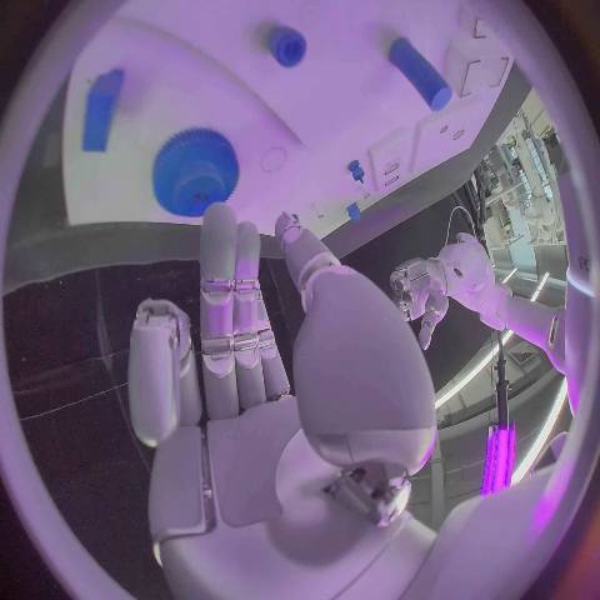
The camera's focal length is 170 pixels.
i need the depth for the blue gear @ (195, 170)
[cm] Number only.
7.8
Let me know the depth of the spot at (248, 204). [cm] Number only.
15.9
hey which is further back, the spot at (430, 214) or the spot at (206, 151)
spot at (430, 214)
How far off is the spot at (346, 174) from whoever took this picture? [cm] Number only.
17.8
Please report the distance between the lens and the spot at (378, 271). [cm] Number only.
73.5
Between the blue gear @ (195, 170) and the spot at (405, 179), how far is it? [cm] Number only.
31.4
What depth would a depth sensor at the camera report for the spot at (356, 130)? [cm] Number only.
11.7
